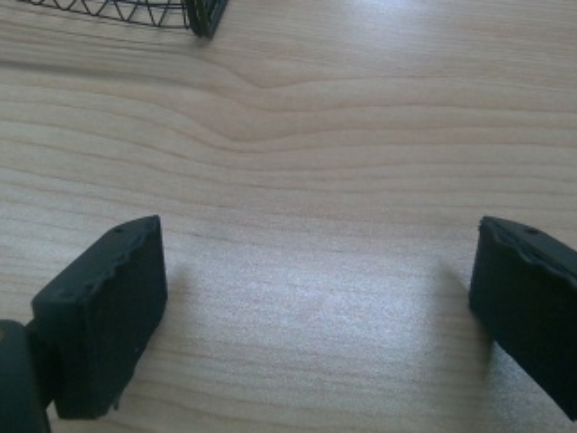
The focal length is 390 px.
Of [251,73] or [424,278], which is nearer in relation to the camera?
[424,278]

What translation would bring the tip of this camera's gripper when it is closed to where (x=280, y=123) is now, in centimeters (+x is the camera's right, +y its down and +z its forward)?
(-1.0, -3.8, 1.4)

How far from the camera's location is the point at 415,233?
0.354 feet

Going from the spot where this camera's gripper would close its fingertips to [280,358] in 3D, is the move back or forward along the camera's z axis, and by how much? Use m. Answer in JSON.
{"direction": "back", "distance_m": 0.020}

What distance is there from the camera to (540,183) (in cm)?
11.6

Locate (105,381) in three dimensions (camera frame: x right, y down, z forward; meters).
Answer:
(-0.031, 0.028, 0.065)

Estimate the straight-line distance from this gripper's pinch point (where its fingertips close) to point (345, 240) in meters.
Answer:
0.010

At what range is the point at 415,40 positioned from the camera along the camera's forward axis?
0.478ft

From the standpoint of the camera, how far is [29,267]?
10.2 centimetres

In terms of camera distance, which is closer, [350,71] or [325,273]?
[325,273]

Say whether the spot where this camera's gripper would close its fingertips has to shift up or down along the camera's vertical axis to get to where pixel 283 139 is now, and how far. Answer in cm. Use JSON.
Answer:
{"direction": "up", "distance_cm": 3.3}

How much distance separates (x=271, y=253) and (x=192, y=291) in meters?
0.023

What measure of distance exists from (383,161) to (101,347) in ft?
0.295

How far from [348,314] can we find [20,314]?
8.2 centimetres

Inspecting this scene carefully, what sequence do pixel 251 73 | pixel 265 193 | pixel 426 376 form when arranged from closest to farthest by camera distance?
1. pixel 426 376
2. pixel 265 193
3. pixel 251 73

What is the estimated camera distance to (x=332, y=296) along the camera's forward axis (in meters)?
0.099

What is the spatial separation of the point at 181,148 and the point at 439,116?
0.083 metres

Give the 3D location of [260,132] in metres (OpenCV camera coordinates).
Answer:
(-0.009, -0.027, 0.124)

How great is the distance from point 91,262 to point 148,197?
45 mm

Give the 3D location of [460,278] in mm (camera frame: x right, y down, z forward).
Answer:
(45, 16, 102)

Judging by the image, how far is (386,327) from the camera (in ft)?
0.314

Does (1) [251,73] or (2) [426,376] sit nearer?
(2) [426,376]

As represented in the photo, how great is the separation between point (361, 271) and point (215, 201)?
4.5 centimetres

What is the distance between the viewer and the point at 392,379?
90 mm

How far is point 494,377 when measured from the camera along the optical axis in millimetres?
90

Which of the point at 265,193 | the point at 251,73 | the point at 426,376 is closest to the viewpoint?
the point at 426,376

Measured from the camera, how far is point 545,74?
0.138 metres
